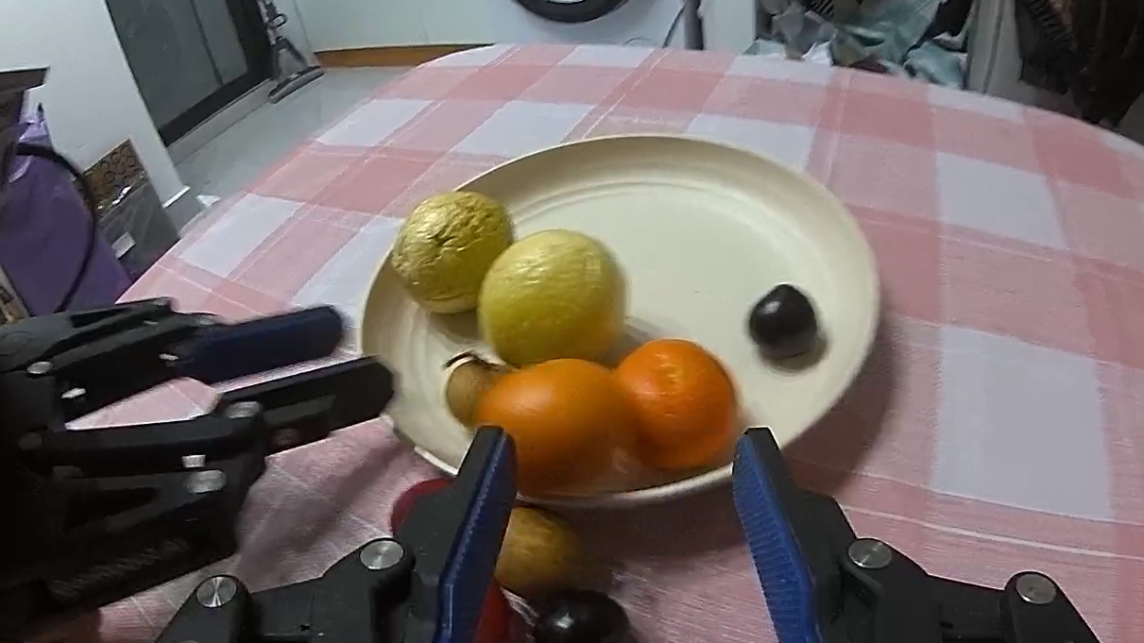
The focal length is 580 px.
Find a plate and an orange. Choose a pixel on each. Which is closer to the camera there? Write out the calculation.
Plate: at (704, 227), depth ≈ 25.8 cm
Orange: at (678, 389), depth ≈ 16.1 cm
Depths: 16.1 < 25.8
Answer: orange
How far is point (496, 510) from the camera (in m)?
0.099
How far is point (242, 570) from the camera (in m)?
0.159
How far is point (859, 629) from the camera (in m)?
0.066
